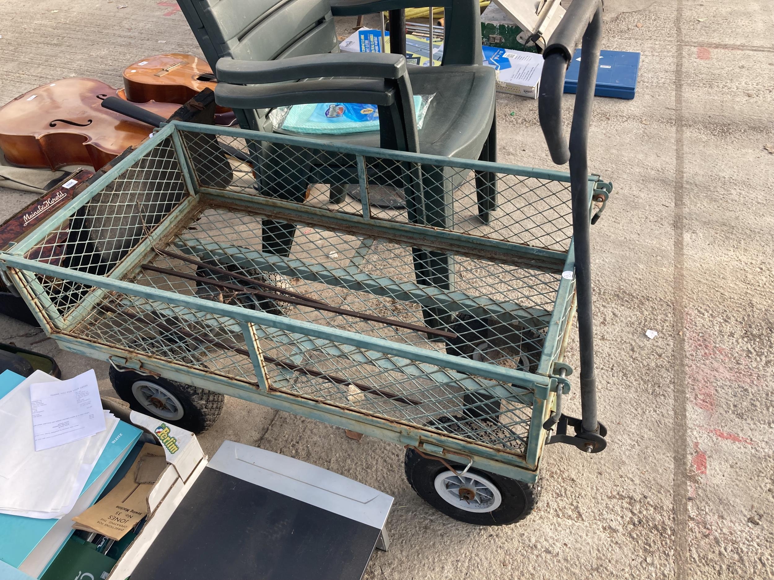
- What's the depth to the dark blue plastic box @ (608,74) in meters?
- 2.18m
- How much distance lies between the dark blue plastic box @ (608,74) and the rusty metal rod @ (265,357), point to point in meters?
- 1.53m
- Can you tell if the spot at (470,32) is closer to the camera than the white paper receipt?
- nope
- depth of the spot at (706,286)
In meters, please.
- 1.59m
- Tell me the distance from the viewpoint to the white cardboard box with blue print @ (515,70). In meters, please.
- 2.19m
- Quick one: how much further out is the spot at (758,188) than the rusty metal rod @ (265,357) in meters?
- 0.60m
